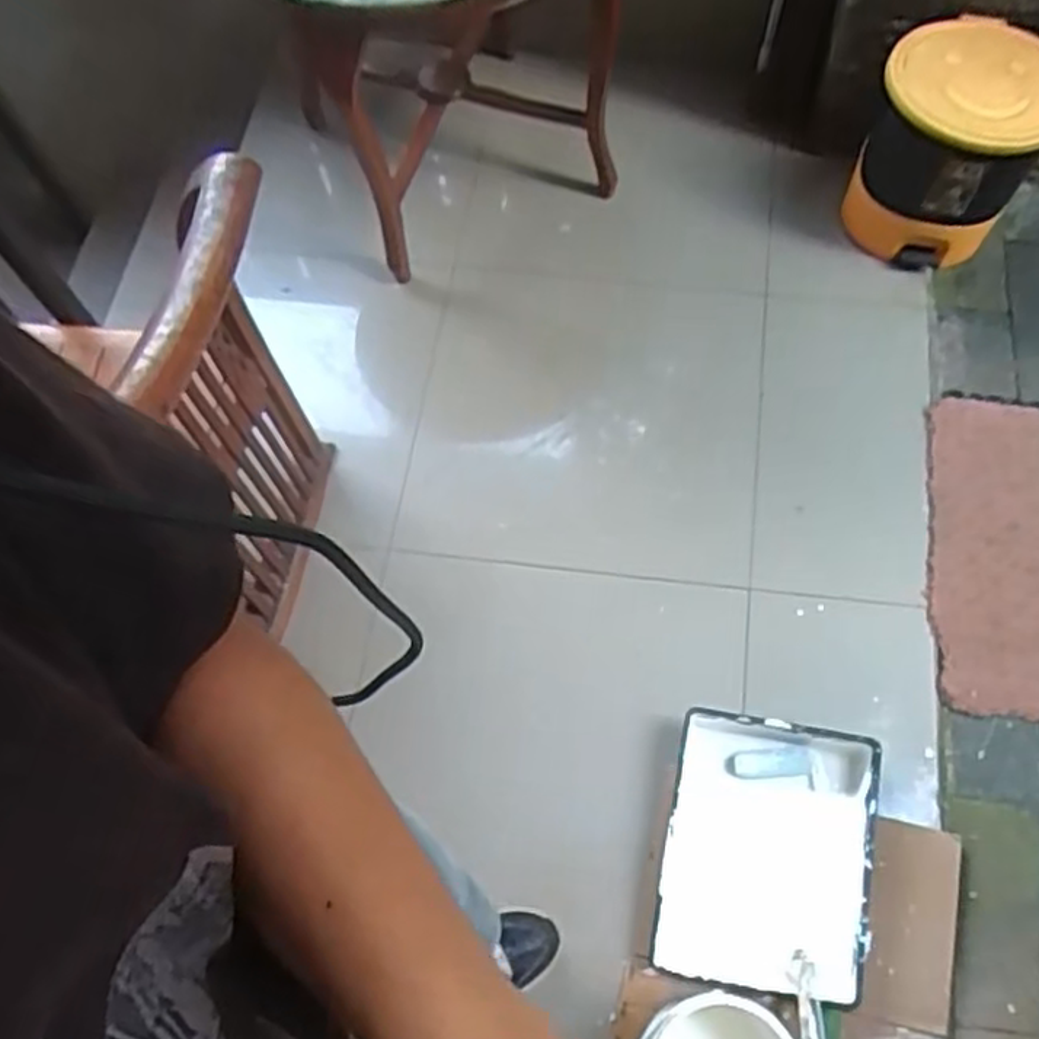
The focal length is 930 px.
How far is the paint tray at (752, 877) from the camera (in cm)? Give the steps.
Opposite edges: (793, 723), (748, 990)
Real size ≈ 37.8 cm
Size in pixels = √((793 − 748)² + (990 − 723)²) = 271 px
Distance = focal length × real size ÷ size in pixels = 930 × 37.8 ÷ 271 = 129.7 cm
